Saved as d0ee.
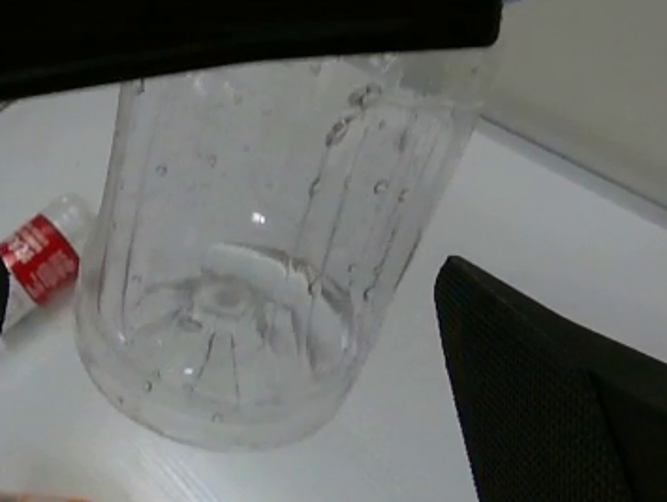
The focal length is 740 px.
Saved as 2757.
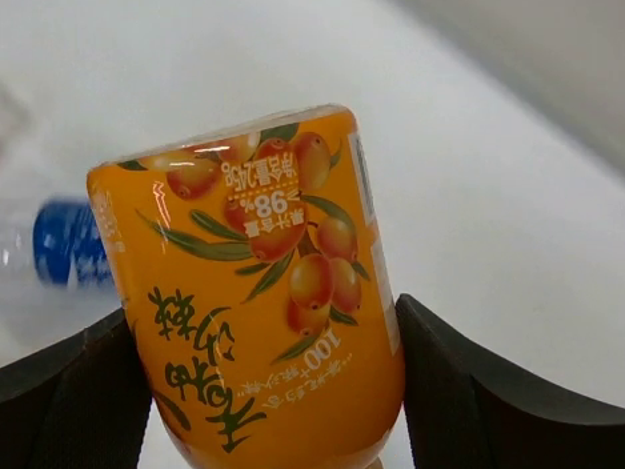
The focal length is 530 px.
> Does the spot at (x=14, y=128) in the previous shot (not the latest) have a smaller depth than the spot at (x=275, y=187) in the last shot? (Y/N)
N
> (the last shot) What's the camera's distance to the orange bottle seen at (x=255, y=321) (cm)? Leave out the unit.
9.8
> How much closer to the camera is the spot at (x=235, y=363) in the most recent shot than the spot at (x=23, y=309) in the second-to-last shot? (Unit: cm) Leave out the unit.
52.0
